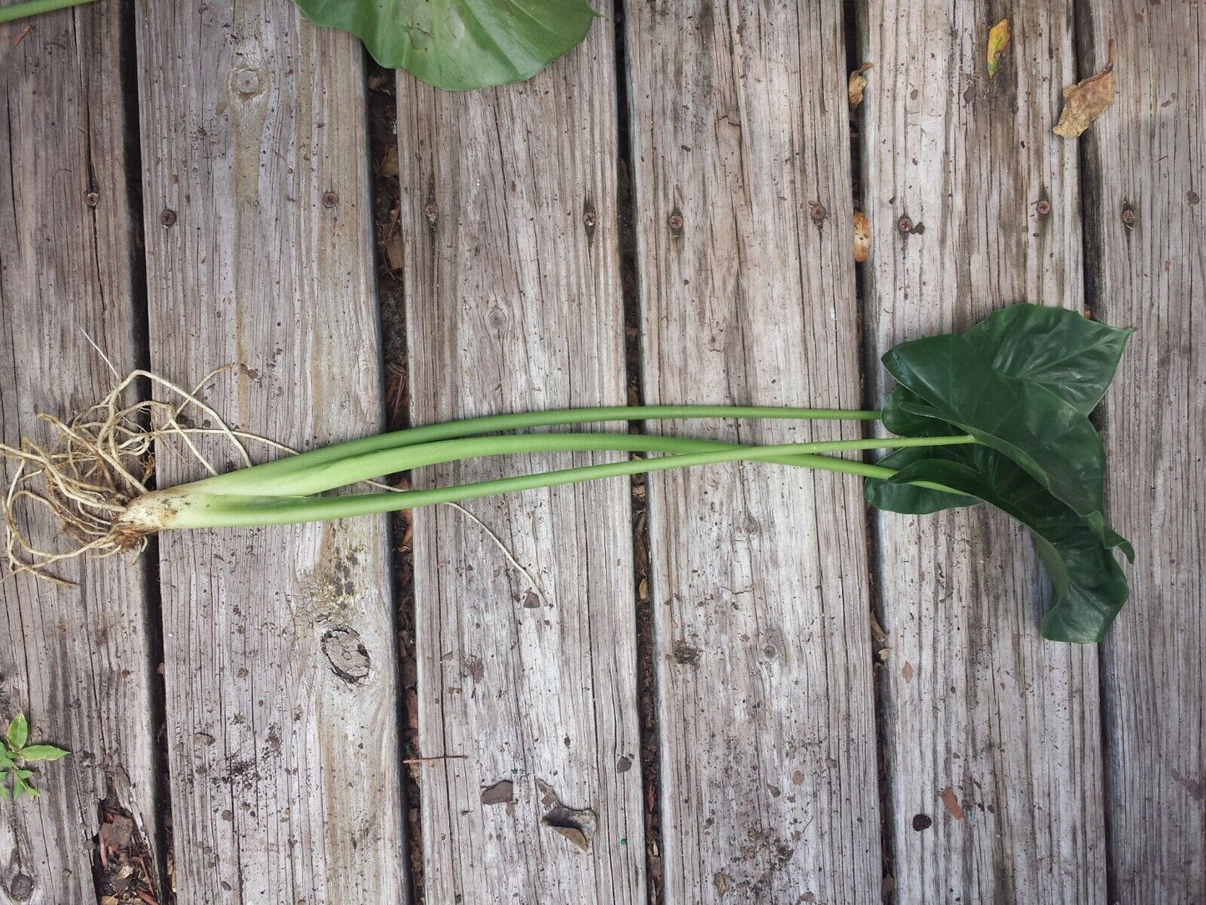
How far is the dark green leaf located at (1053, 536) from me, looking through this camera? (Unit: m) around 0.55m
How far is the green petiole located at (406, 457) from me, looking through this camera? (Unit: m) around 0.56m
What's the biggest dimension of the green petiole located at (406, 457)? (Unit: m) around 0.52m
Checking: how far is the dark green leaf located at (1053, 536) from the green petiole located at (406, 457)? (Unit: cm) around 39cm
